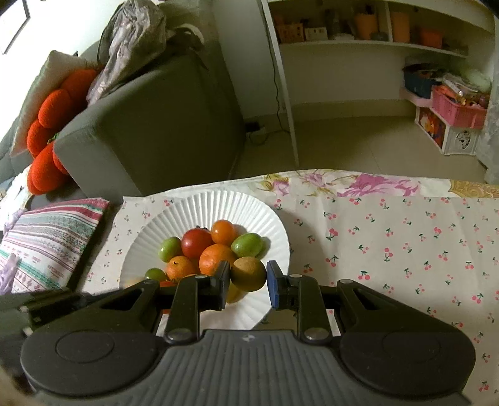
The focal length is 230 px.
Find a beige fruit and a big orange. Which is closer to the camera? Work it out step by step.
Beige fruit: pixel (248, 275), depth ≈ 13.0 cm
Big orange: pixel (217, 253), depth ≈ 24.5 cm
Compare the depths: 13.0 < 24.5
Answer: beige fruit
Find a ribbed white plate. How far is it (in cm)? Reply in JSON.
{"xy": [201, 209], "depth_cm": 31.3}
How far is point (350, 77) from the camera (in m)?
0.92
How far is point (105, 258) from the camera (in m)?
0.34
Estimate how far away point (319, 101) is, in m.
1.05
